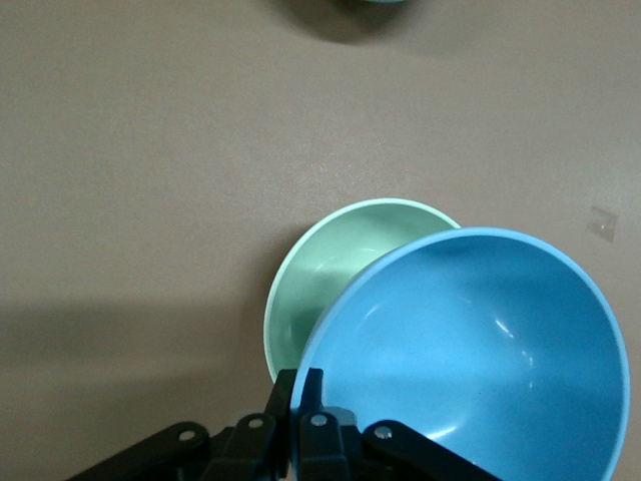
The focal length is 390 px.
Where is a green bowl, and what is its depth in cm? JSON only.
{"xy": [366, 229], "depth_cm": 23.5}
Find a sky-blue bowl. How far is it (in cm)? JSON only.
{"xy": [475, 338], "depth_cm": 16.9}
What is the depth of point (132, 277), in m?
0.222
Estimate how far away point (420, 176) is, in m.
0.269
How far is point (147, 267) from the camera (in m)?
0.224
